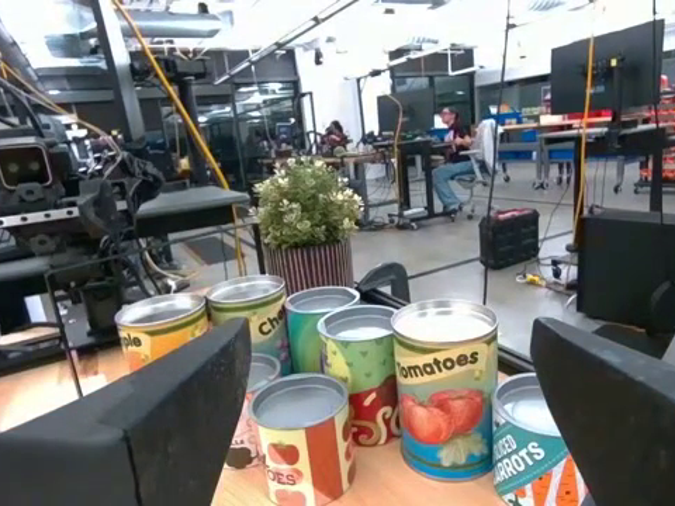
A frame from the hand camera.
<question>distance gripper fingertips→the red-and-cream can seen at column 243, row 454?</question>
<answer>259 mm</answer>
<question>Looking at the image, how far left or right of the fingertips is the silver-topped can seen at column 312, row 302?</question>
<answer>Left by 47 mm</answer>
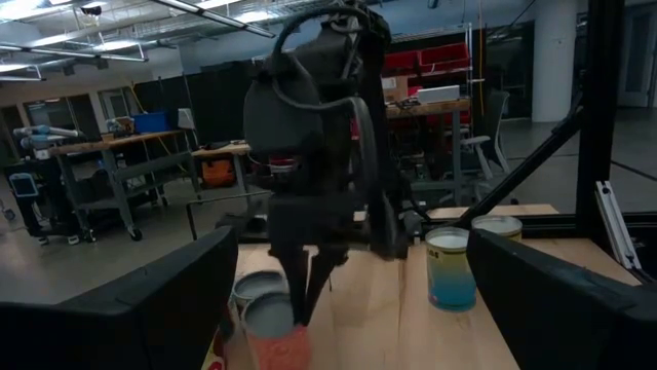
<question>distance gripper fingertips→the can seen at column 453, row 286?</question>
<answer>391 mm</answer>
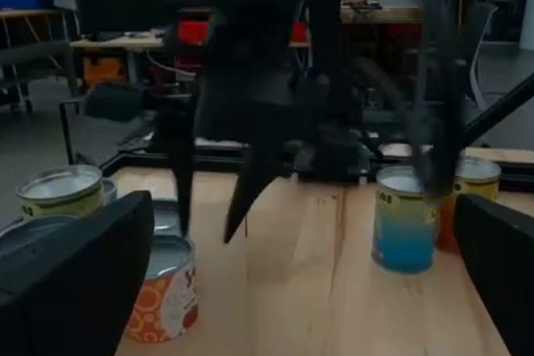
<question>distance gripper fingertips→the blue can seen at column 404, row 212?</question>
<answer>362 mm</answer>
